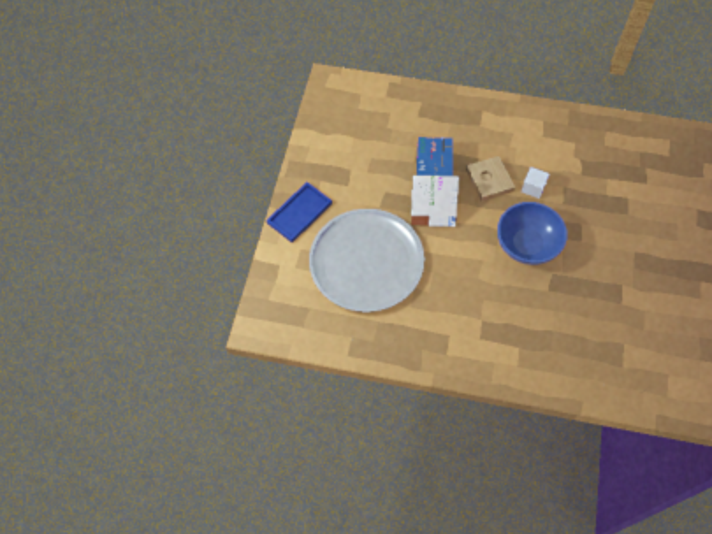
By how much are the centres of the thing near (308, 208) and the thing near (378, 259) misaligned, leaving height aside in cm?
14.1 cm
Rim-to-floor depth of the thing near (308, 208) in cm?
0.8 cm
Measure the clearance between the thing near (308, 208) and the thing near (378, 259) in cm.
2.3 cm
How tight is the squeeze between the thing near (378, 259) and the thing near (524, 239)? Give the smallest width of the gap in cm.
11.8 cm
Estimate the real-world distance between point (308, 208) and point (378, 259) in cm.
14.8 cm
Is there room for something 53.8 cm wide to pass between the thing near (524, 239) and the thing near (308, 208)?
Nope
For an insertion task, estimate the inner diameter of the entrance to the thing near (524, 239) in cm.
10.0 cm
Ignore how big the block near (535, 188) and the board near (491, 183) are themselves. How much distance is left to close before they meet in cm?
1.2 cm
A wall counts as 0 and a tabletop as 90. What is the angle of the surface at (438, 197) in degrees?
42 degrees
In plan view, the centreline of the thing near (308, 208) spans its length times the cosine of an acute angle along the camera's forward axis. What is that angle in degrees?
45 degrees
